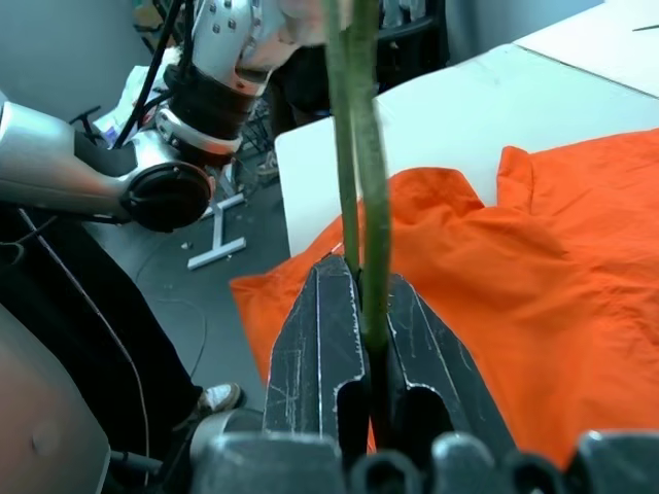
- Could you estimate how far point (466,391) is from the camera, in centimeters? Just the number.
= 6.0
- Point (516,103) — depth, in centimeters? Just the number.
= 49.1
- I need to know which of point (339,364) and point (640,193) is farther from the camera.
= point (640,193)
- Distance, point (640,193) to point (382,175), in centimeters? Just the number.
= 34.1
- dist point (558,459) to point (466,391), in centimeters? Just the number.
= 18.5
